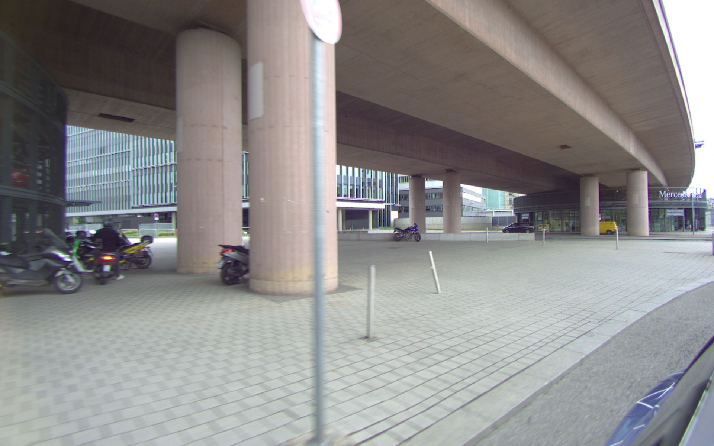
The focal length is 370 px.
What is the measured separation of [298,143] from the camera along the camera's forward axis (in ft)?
24.9

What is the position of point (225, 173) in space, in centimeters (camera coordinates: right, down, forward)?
(-390, -134, 1138)

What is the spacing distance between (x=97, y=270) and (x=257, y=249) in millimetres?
4626

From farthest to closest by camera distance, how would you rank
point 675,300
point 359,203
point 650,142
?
1. point 359,203
2. point 650,142
3. point 675,300

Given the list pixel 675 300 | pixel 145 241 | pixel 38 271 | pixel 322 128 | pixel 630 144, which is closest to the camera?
pixel 322 128

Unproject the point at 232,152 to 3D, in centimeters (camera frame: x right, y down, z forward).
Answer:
(-377, -201, 1162)

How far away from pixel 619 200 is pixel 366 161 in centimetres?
4970

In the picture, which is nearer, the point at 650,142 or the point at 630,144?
the point at 630,144

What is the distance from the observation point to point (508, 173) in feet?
168

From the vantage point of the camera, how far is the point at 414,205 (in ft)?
147

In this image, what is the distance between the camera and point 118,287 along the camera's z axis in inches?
342

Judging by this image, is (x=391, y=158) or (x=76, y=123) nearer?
(x=76, y=123)

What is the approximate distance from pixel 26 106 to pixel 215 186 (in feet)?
19.3

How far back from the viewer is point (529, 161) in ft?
176

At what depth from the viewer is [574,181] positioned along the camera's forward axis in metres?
77.8

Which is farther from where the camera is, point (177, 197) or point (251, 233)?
point (177, 197)

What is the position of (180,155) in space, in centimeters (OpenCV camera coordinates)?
(-520, -184, 1120)

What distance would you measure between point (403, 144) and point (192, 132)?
25.4 metres

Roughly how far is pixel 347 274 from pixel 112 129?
2150 cm

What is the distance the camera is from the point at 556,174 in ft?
223

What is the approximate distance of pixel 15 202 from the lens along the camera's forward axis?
39.5 feet

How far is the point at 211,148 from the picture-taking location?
1113 cm

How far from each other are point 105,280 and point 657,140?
52.3 meters
